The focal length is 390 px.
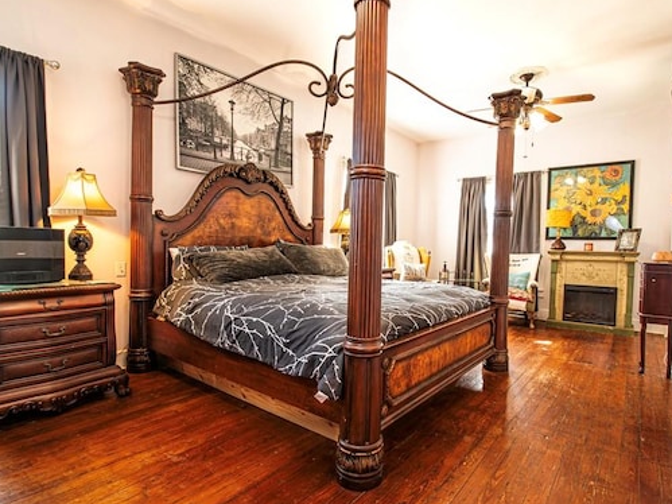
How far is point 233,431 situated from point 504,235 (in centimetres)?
243

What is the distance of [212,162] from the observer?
3.75 metres

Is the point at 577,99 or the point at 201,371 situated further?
the point at 577,99

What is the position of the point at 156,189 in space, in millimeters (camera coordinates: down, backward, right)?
(-516, -3413, -1477)

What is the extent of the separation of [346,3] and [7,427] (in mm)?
3461

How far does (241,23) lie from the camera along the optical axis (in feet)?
11.2

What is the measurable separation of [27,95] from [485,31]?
11.0 ft

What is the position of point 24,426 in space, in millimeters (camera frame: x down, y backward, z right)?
(957, -2250, -1688)

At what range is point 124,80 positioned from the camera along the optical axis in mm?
3139

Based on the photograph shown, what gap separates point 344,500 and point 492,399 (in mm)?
1455

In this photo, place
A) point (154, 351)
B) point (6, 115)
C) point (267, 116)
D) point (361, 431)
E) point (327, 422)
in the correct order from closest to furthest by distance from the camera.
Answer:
point (361, 431) < point (327, 422) < point (6, 115) < point (154, 351) < point (267, 116)

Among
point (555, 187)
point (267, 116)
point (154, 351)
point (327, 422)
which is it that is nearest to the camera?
point (327, 422)

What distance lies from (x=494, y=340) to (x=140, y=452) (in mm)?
2567

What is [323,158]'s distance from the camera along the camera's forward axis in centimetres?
459

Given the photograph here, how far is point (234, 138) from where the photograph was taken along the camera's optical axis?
3.92m

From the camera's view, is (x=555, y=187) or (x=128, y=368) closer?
(x=128, y=368)

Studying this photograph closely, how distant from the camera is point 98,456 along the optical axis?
1938mm

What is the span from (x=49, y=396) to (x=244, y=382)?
1.08 m

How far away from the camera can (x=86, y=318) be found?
254 cm

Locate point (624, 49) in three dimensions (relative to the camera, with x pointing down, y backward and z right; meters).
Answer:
(-1.82, -3.38, 2.59)

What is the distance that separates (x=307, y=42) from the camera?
366cm

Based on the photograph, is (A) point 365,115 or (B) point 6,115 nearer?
(A) point 365,115

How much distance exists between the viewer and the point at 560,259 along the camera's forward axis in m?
5.16
